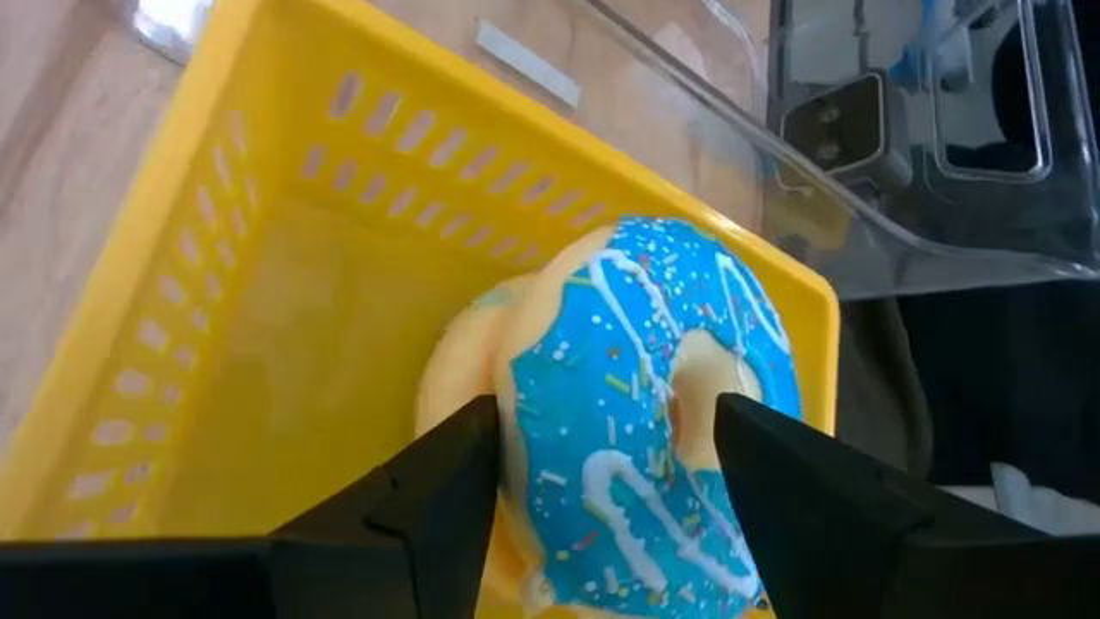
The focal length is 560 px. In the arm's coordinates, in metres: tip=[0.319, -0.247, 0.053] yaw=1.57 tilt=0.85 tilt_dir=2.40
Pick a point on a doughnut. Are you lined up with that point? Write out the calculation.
Doughnut: at (643, 332)
Where the gripper would land if lowered vertically: (606, 412)
Error right in the picture ≈ -0.004 m
Error up in the picture ≈ 0.013 m
Picture right, in the arm's axes = (cos(yaw), sin(yaw)) = (cos(1.57), sin(1.57)) = (0.001, 1.000)
Picture up, in the arm's axes = (-sin(yaw), cos(yaw)) = (-1.000, 0.001)
Move = error right · picture right + error up · picture up = -0.004 · (0.001, 1.000) + 0.013 · (-1.000, 0.001) = (-0.013, -0.004) m
Target = tip + move = (0.319, -0.247) + (-0.013, -0.004) = (0.306, -0.251) m
Length of the move = √((-0.013)² + (-0.004)²) = 0.014 m
Lined up (within 0.02 m)? 0.014 < 0.02, so yes
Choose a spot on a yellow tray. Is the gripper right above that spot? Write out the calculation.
Yellow tray: at (361, 183)
Where the gripper would land if lowered vertically: (606, 412)
Error right in the picture ≈ -0.039 m
Error up in the picture ≈ 0.053 m
Picture right, in the arm's axes = (cos(yaw), sin(yaw)) = (cos(1.57), sin(1.57)) = (0.001, 1.000)
Picture up, in the arm's axes = (-sin(yaw), cos(yaw)) = (-1.000, 0.001)
Move = error right · picture right + error up · picture up = -0.039 · (0.001, 1.000) + 0.053 · (-1.000, 0.001) = (-0.053, -0.039) m
Target = tip + move = (0.319, -0.247) + (-0.053, -0.039) = (0.266, -0.286) m
Length of the move = √((-0.053)² + (-0.039)²) = 0.066 m
Lined up (within 0.02 m)? 0.066 ≥ 0.02, so no
